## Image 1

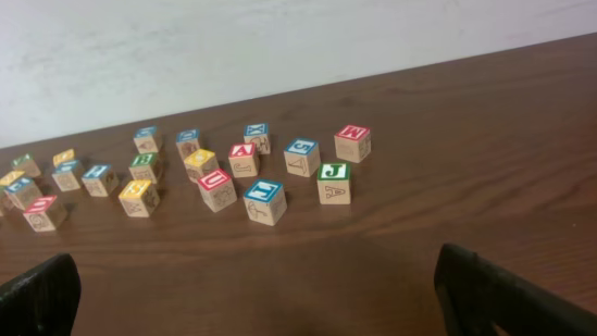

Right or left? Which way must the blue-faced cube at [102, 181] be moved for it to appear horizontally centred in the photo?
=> Right
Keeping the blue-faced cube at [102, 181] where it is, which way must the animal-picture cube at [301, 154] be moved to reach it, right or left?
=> Left
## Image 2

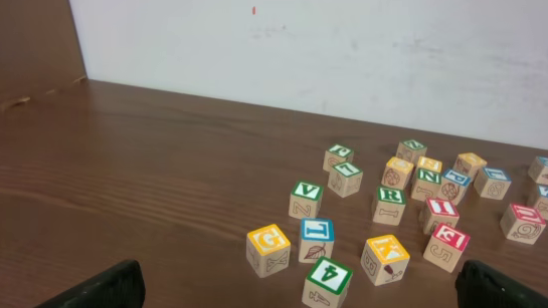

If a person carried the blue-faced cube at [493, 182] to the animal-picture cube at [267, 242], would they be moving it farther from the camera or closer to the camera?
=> Closer
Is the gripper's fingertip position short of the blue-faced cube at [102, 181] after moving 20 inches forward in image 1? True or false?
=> False
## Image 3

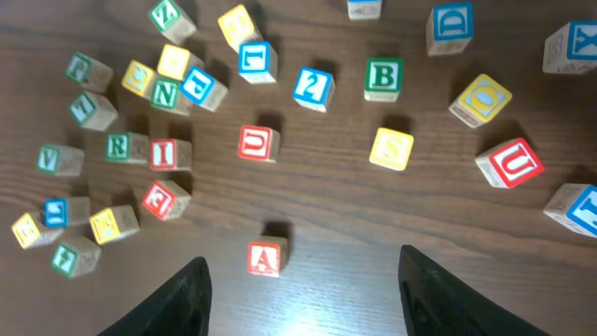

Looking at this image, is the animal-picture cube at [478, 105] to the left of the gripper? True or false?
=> False
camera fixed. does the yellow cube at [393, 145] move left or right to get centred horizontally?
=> Left
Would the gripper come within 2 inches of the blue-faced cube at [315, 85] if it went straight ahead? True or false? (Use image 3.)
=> True
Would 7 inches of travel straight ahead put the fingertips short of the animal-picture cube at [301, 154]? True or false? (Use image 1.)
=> True
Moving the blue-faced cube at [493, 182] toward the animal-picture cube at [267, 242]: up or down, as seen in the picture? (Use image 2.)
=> Down
